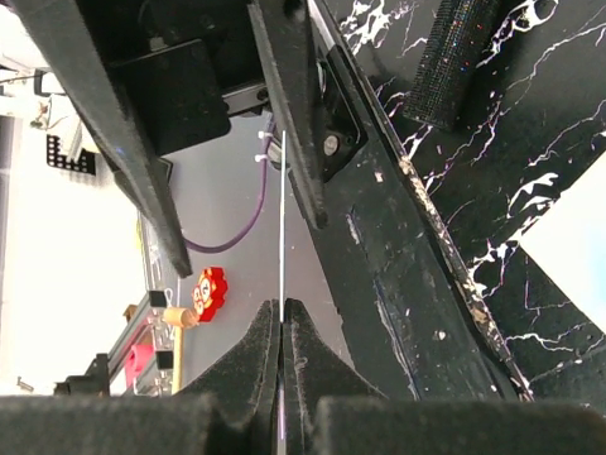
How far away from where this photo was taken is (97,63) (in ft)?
0.554

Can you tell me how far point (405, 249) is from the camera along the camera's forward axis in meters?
0.402

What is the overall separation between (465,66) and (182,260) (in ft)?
0.864

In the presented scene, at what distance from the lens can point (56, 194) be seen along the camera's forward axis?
2555mm

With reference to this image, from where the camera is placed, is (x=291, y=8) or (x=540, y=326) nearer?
(x=291, y=8)

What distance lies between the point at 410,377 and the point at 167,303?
525 mm

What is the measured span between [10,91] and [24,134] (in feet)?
5.144

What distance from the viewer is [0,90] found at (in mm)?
1283

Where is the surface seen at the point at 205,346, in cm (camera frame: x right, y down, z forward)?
(-13.6, 16.5, 67.8)

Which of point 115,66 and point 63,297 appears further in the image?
point 63,297

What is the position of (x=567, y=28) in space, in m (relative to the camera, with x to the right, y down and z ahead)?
(0.165, -0.124, 0.315)

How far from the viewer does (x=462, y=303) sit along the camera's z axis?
35.3cm

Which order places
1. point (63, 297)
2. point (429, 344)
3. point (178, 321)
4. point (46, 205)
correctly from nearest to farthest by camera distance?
point (429, 344)
point (178, 321)
point (63, 297)
point (46, 205)

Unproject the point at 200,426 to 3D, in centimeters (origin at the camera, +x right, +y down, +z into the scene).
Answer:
(-0.7, 1.3, 3.3)

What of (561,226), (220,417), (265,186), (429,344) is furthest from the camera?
(265,186)

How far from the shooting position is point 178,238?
0.588 ft

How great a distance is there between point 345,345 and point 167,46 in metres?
0.320

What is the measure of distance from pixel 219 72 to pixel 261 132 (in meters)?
0.402

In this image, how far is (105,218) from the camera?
2.619 m

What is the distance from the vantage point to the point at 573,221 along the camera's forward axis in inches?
11.50

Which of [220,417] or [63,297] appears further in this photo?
[63,297]

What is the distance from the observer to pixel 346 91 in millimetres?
487

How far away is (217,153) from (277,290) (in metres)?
0.263
